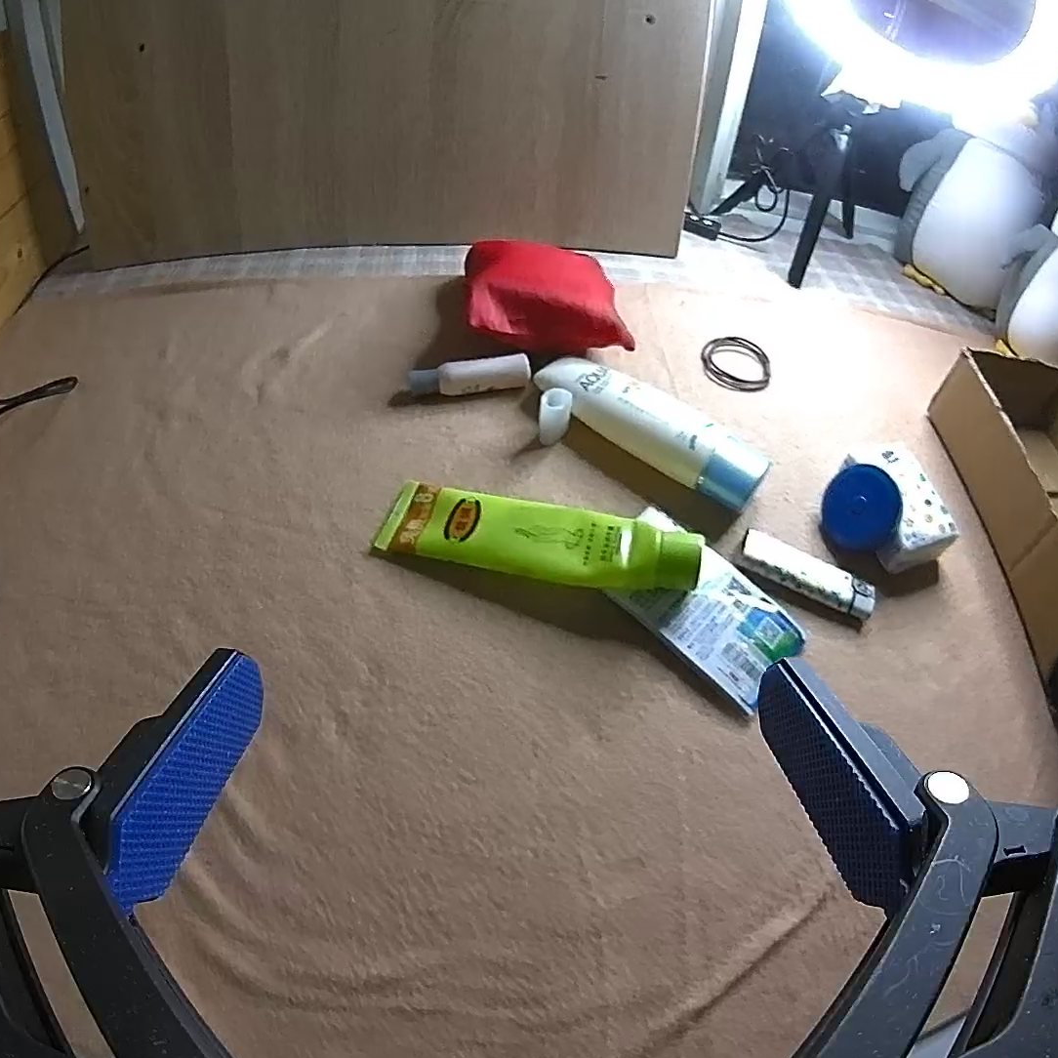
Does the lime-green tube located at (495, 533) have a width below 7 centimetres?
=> Yes
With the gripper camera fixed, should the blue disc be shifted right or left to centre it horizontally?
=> left
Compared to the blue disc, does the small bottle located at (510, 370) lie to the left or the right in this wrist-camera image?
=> left
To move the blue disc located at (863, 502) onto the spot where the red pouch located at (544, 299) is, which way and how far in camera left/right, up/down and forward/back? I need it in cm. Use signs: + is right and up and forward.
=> (-17, +12, +6)
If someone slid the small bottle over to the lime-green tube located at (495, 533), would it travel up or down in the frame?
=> down
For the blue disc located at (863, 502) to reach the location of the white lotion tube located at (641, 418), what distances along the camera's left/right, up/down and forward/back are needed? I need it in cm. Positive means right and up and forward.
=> (-12, +5, +3)
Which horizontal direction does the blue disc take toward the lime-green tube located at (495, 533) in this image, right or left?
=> left
